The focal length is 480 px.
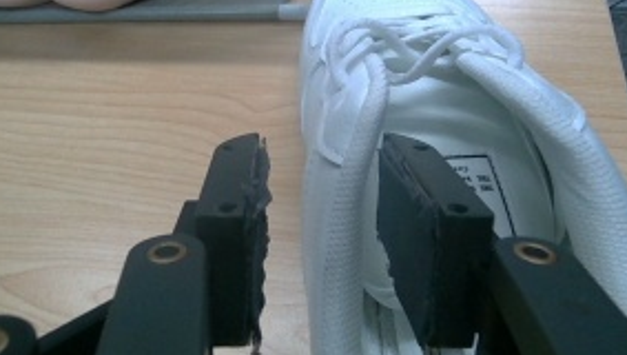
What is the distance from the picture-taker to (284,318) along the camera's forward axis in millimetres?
205

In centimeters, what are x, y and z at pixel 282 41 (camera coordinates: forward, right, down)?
(31.0, -2.1, -8.9)

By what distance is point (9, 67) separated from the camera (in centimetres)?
34.3

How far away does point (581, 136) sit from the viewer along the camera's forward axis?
0.134 m

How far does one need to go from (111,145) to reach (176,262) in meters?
0.237

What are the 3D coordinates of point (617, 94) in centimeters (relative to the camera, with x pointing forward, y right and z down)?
(24.7, 15.1, -4.2)

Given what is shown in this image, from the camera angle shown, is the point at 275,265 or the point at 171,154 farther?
the point at 171,154

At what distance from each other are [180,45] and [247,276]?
28.3cm

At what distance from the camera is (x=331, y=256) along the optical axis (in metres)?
0.110

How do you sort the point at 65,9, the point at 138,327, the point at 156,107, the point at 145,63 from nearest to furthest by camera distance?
the point at 138,327, the point at 156,107, the point at 145,63, the point at 65,9

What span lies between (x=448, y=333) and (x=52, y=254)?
22.2 centimetres

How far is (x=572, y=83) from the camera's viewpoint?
256 millimetres

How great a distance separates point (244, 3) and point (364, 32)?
192mm

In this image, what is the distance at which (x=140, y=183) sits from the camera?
0.258 meters

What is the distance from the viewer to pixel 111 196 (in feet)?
0.839

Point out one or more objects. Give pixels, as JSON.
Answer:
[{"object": "sneaker", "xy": [433, 69]}]

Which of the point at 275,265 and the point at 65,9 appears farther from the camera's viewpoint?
the point at 65,9

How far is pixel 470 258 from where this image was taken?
0.254 ft
